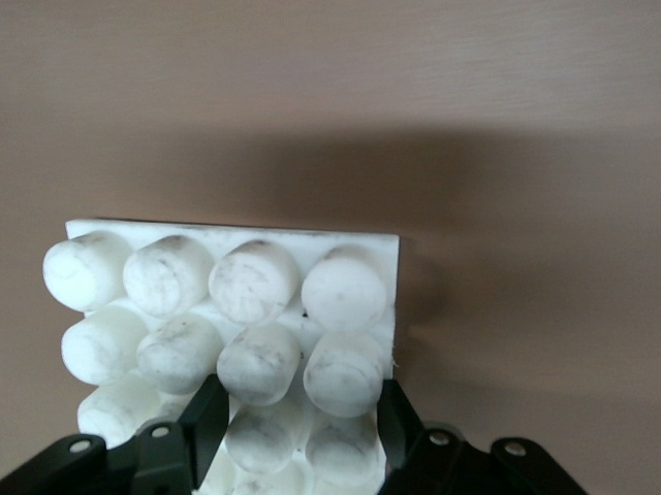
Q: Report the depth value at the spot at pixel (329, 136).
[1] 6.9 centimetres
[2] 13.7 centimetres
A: 2
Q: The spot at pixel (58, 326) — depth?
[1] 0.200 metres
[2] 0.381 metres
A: 1
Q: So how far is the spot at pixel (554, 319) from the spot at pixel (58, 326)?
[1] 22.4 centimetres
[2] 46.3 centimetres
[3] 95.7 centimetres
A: 1
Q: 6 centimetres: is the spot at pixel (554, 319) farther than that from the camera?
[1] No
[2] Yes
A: 2
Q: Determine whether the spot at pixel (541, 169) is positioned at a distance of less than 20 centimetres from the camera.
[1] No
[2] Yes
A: 2
